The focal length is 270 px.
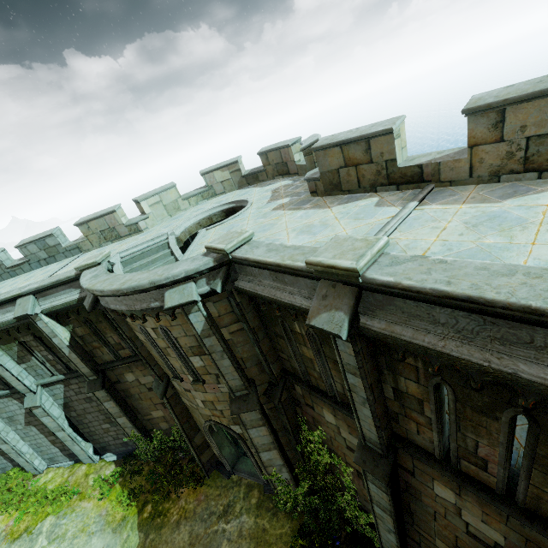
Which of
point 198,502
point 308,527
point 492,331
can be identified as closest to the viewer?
point 492,331

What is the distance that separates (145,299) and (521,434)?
355 inches

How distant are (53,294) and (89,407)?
268 inches

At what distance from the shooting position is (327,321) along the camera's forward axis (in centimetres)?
434

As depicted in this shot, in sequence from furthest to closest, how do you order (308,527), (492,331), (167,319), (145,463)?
1. (145,463)
2. (308,527)
3. (167,319)
4. (492,331)

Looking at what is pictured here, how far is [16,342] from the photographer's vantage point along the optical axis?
40.0 feet

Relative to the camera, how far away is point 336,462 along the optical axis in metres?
9.10

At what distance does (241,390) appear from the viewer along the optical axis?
8.82m

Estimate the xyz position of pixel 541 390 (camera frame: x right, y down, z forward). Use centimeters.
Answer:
(285, 124, 292)

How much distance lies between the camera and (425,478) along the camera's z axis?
243 inches

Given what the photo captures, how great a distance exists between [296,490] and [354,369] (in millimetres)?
8127

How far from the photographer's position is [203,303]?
293 inches

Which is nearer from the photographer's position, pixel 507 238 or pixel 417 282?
pixel 417 282

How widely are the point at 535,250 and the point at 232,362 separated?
282 inches

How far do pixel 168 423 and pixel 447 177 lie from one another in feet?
52.2

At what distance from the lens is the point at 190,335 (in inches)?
322

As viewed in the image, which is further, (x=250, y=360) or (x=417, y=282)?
(x=250, y=360)

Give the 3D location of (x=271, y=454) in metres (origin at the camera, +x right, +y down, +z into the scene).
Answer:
(-0.08, 6.35, 9.65)

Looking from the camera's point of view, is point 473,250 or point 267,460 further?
point 267,460

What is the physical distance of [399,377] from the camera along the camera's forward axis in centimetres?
501

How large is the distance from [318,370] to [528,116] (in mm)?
6592

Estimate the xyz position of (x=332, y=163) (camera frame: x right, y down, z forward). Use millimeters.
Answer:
(1630, -3081, 7613)

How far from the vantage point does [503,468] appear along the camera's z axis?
4406mm
